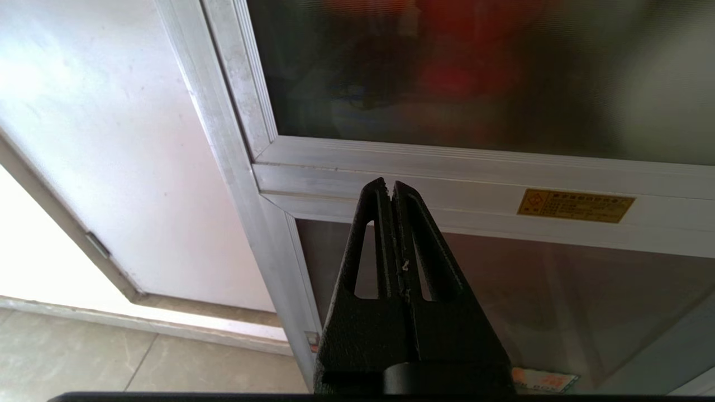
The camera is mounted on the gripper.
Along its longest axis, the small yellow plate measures 9.2 cm.
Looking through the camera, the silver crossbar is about 33.6 cm away.
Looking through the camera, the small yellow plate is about 32.8 cm away.
